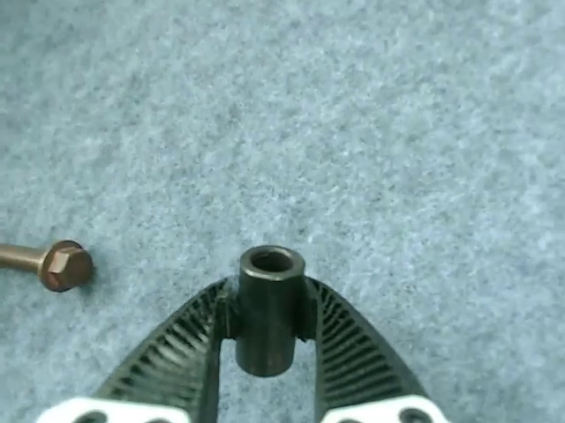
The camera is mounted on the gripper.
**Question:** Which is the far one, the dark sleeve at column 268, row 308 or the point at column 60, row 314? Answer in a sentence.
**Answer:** Of the pair the dark sleeve at column 268, row 308 and the point at column 60, row 314, the one farther out is the point at column 60, row 314.

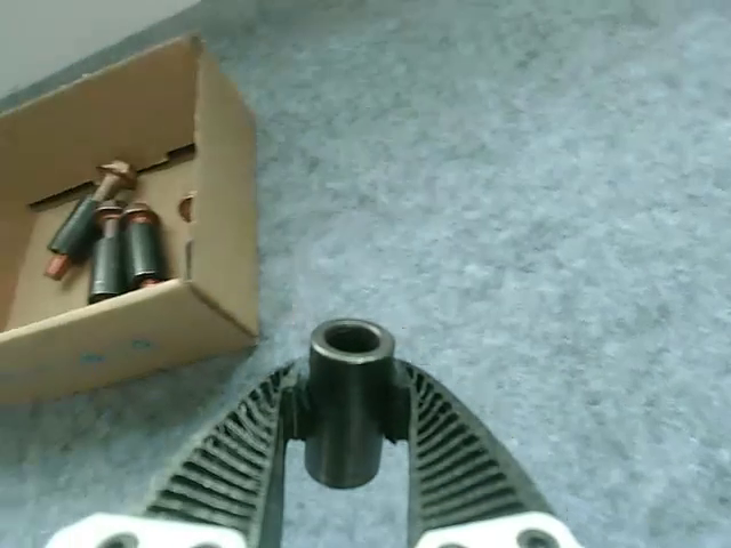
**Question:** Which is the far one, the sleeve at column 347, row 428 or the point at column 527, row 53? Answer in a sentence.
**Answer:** Of the pair the sleeve at column 347, row 428 and the point at column 527, row 53, the one farther out is the point at column 527, row 53.

